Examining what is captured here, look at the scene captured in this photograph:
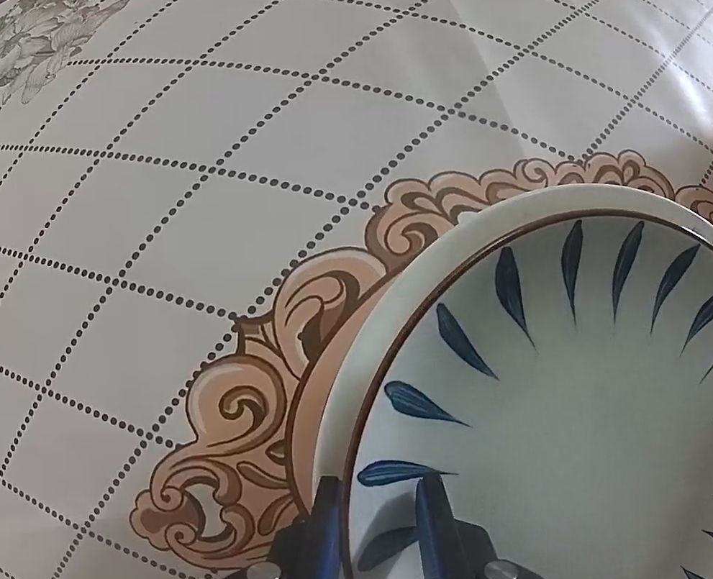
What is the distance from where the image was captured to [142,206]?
0.181 metres

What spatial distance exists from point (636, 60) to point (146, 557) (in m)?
0.367

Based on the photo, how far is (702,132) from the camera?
190 millimetres

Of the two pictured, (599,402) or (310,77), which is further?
(310,77)

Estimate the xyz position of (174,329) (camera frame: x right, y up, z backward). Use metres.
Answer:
(-0.075, -0.014, -0.171)

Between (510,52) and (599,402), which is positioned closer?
(599,402)

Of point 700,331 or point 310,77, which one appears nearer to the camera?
point 700,331

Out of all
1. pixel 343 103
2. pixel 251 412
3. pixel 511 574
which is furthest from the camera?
pixel 343 103

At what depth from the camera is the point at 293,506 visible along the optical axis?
0.158 m

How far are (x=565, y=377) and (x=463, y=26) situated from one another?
0.180 m

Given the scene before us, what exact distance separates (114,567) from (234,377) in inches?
4.44

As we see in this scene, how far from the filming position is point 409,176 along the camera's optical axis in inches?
7.13

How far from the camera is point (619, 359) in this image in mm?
131

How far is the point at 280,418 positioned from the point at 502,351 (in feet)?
0.290

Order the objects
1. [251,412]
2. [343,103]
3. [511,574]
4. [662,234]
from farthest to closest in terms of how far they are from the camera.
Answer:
[343,103], [251,412], [662,234], [511,574]

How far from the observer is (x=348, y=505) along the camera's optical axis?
105 millimetres

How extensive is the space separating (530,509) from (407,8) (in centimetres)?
23.8

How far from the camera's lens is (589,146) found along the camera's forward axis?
185mm

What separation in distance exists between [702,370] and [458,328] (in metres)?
0.099

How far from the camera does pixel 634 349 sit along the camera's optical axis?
0.427ft

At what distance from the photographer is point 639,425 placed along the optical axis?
129 millimetres

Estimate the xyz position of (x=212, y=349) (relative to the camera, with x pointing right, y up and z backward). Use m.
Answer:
(-0.058, -0.022, -0.169)

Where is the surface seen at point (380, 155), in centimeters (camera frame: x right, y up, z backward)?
(1.0, 5.8, -18.3)
